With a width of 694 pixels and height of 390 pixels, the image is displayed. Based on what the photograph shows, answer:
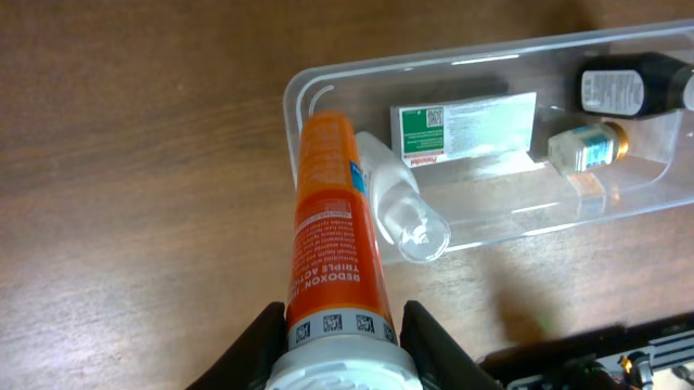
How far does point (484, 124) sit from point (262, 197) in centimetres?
20.2

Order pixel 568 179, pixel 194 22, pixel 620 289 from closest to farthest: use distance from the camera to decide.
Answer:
pixel 194 22 < pixel 568 179 < pixel 620 289

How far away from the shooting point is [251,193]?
31.5 centimetres

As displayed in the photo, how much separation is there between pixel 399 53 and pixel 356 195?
0.715 ft

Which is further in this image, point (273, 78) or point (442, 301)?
point (442, 301)

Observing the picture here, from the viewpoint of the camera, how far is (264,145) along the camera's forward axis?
30.3 cm

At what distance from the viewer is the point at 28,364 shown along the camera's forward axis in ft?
1.095

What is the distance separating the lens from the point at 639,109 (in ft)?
0.890

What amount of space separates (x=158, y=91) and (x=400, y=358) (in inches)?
11.21

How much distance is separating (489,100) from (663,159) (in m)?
0.162

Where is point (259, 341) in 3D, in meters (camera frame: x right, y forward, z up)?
(-0.018, 0.072, -0.030)

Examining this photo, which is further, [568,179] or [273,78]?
[568,179]

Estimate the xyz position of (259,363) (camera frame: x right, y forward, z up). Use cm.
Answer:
(-1.7, 6.8, -3.3)

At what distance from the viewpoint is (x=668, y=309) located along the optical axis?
18.13 inches

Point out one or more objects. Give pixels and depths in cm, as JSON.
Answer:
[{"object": "orange tube", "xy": [331, 238], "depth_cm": 9.9}]

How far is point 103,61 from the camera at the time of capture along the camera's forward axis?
26.4 centimetres

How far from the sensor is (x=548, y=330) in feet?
1.435

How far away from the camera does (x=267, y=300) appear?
355 mm
